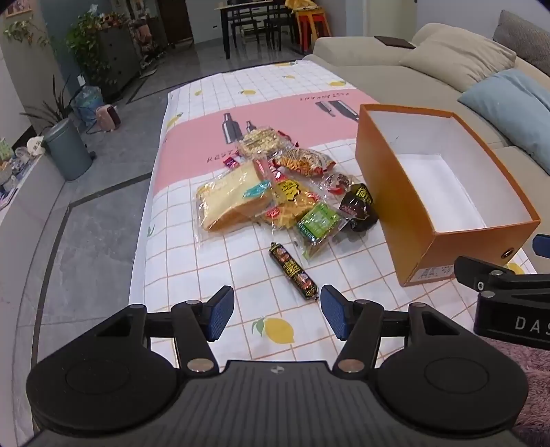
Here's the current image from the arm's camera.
1. Work out how far point (234, 163) is from point (242, 42). In cm, please.
426.5 centimeters or so.
2. From the camera, how far is point (410, 290), in cm?
Around 30.1 centimeters.
3. What's the range from the camera to point (242, 42), in cm?
About 342.6 centimeters.
4. distance camera point (92, 242)
In cm, please.
About 95.8 centimeters from the camera.
5. What distance separates point (158, 54) from the camera, in cm?
Its depth is about 363.1 centimeters.
